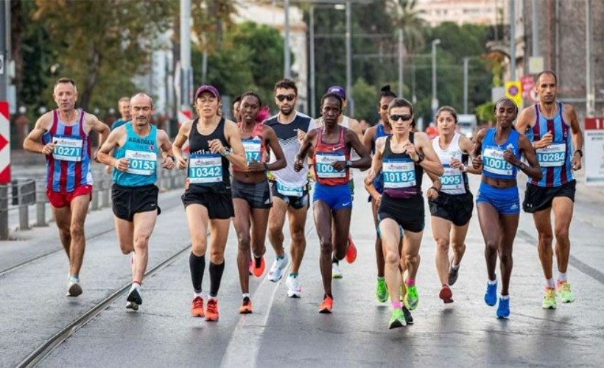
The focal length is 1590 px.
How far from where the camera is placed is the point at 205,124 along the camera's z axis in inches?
495

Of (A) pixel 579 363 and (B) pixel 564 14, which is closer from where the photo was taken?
(A) pixel 579 363

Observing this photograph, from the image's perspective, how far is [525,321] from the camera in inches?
480

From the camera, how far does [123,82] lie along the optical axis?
75125 millimetres

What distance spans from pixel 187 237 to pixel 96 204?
9.11 m

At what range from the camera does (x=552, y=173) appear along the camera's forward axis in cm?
1332

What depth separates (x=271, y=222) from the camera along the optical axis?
14562 mm

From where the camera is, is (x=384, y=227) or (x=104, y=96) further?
(x=104, y=96)

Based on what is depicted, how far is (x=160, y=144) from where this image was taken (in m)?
13.6

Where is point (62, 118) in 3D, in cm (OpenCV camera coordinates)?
(-219, -60, 1452)

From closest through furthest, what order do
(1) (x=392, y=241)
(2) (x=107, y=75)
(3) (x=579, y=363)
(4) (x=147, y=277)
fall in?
(3) (x=579, y=363), (1) (x=392, y=241), (4) (x=147, y=277), (2) (x=107, y=75)

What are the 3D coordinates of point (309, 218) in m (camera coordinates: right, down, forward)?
(0.13, 0.60, 27.36)

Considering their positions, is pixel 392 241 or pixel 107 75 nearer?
pixel 392 241

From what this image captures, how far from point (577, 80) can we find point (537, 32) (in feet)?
74.6

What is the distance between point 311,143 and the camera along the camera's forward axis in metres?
13.3

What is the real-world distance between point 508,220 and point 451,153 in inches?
47.6

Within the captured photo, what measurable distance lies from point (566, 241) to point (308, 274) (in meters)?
3.57

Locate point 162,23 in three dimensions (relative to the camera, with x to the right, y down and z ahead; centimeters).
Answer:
(-536, -619, 6109)

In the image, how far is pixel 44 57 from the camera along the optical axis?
77000 mm

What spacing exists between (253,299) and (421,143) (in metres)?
2.42

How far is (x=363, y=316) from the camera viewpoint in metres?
12.6

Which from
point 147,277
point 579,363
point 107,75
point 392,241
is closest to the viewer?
point 579,363

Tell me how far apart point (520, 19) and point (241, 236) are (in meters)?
61.9
